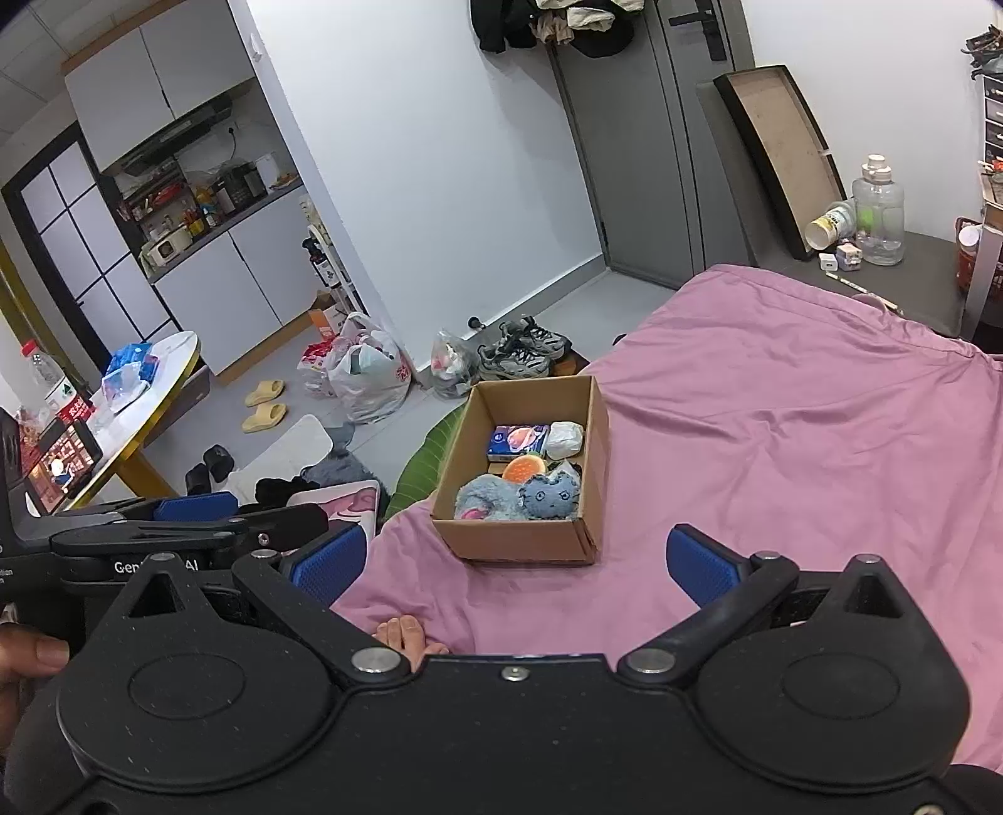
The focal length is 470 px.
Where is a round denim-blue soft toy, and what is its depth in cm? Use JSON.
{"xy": [552, 496], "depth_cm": 45.9}
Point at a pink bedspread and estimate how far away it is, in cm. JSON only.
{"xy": [784, 427], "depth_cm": 50.0}
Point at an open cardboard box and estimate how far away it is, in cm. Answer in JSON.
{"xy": [521, 543], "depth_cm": 45.2}
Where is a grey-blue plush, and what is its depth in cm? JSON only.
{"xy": [486, 499], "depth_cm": 49.7}
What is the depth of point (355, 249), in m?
1.297
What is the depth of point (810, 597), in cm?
7.4
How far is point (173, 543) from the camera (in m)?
0.126
